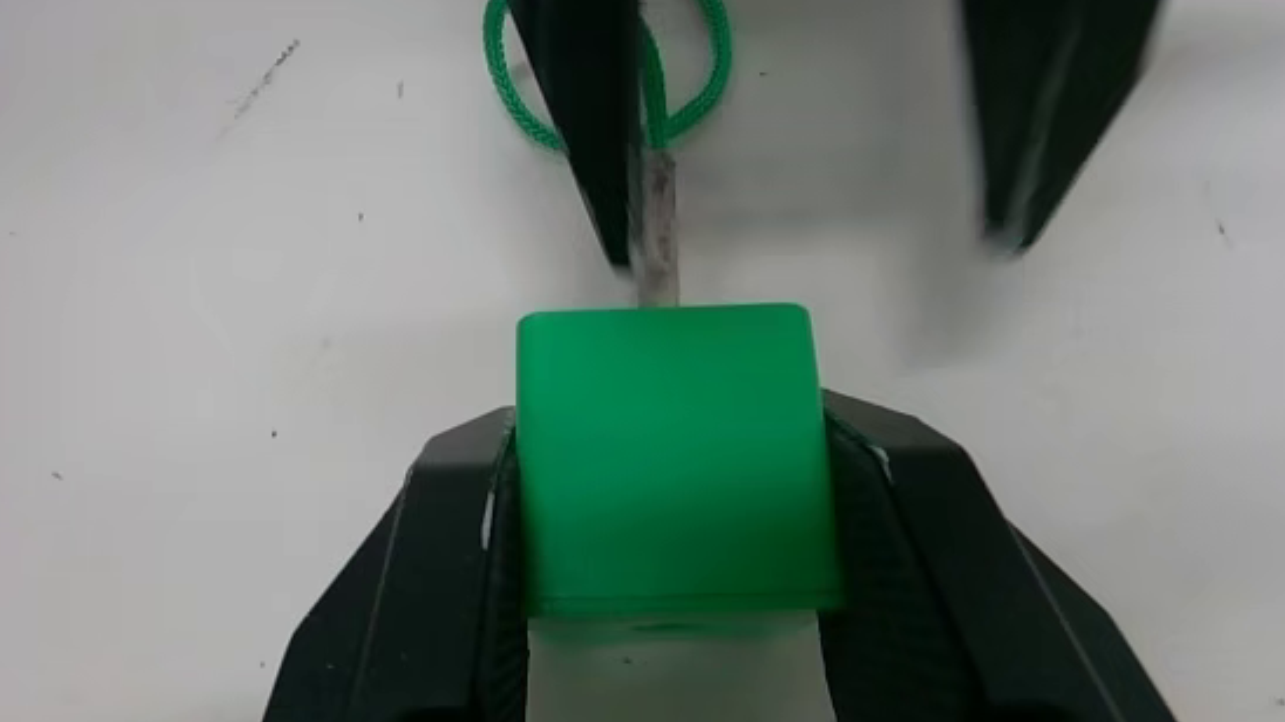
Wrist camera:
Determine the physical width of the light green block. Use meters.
0.03 m.

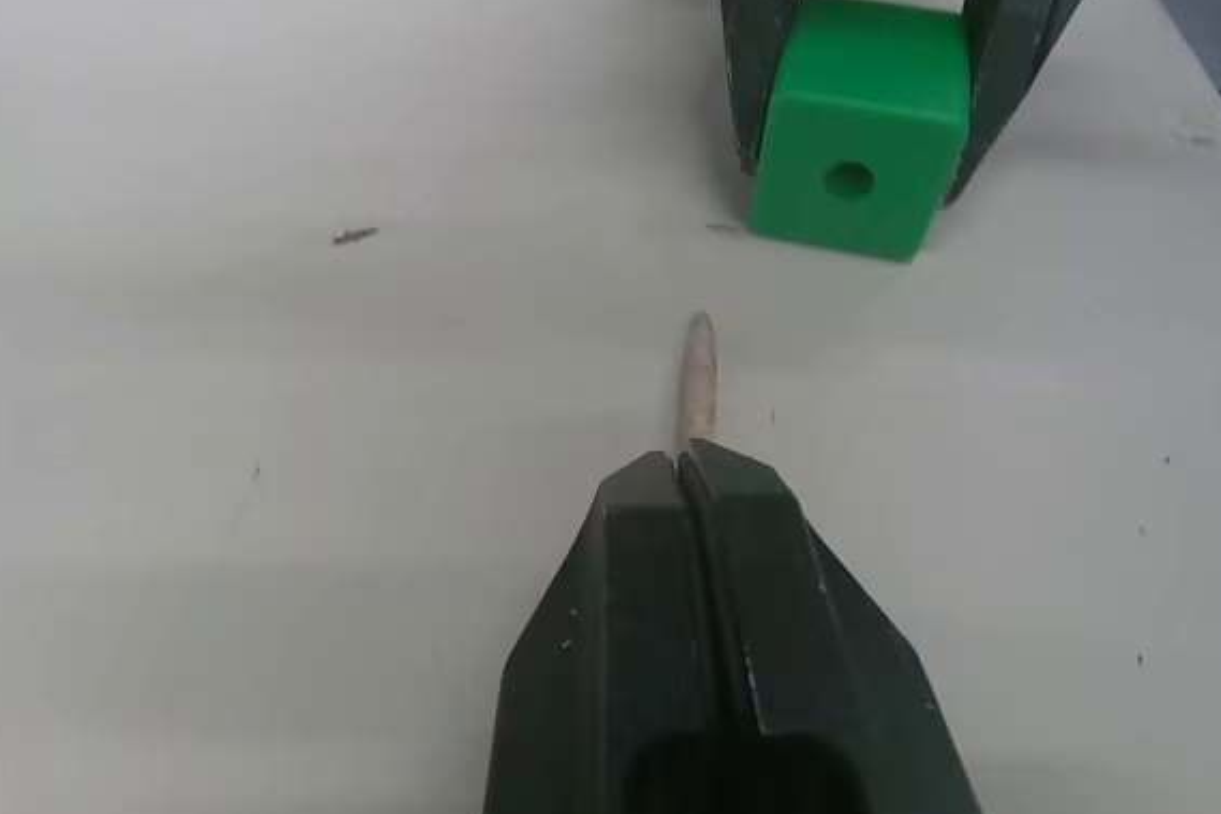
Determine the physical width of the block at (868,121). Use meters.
0.03 m.

